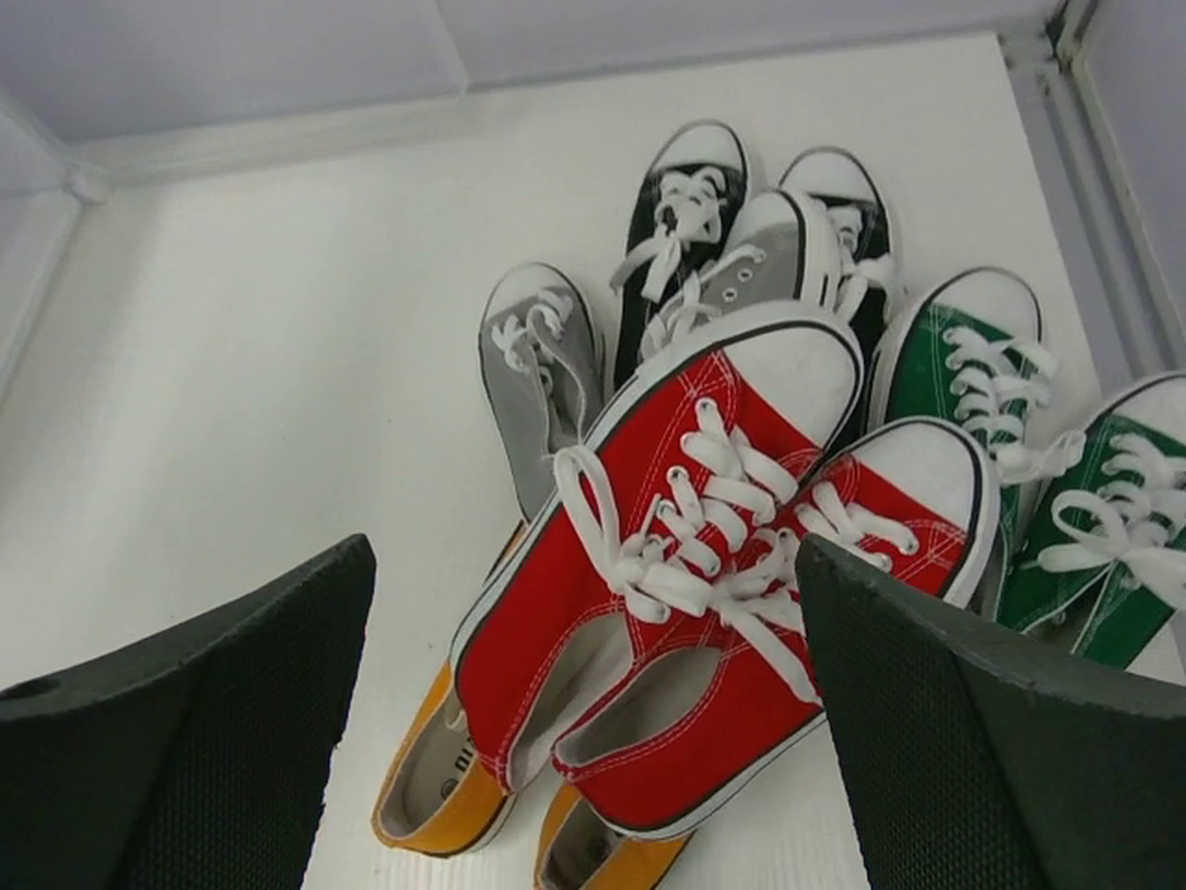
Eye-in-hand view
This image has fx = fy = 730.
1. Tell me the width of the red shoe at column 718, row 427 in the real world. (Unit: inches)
around 3.1 in
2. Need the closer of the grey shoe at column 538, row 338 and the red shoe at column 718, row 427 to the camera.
the red shoe
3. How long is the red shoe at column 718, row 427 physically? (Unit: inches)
around 9.4 in
